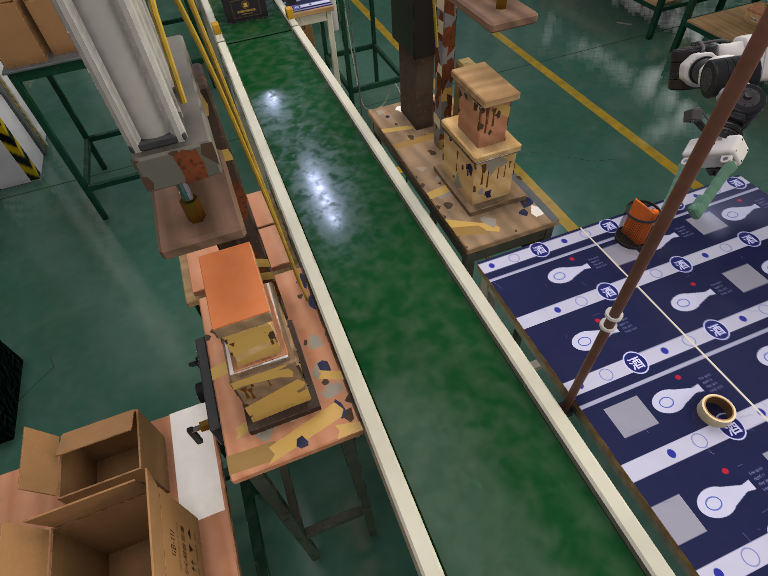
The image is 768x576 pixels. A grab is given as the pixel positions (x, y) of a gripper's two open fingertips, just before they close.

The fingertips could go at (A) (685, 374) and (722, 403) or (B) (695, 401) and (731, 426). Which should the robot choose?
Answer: B

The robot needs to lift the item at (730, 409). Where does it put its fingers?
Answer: [[695, 397], [734, 428]]

